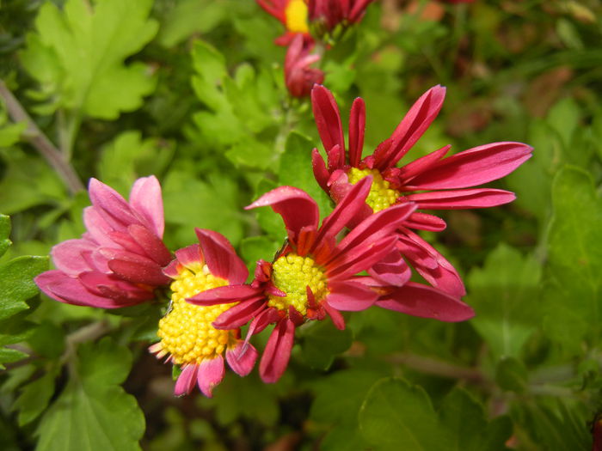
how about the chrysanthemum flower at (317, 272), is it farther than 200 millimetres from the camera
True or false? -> False
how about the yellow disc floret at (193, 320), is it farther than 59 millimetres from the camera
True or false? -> True
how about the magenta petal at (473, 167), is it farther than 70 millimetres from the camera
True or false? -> True
